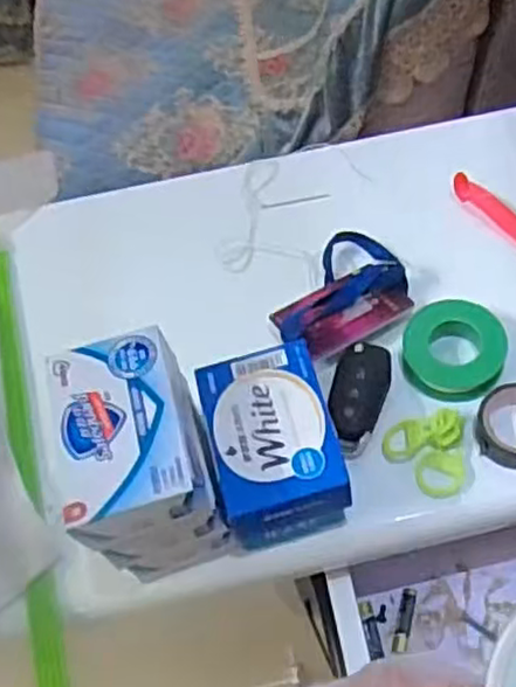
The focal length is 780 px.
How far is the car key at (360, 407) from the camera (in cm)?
49.4
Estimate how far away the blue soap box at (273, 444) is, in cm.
44.7
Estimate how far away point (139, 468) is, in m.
0.39
